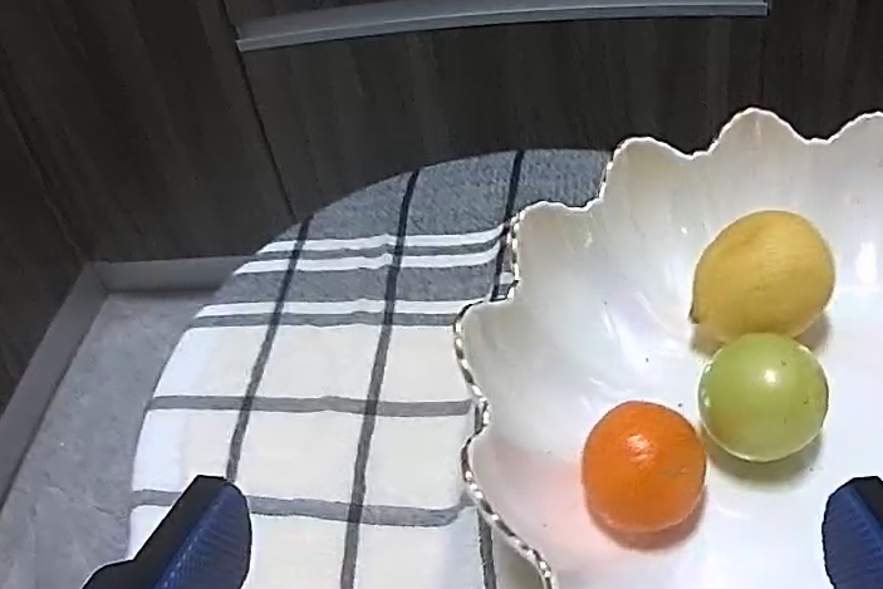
lemon position in the image	<763, 275>
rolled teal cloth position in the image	Rolled teal cloth not visible
the green fruit at <763, 396> width, estimated (meters)	0.048
checked cloth position in the image	<343, 551>
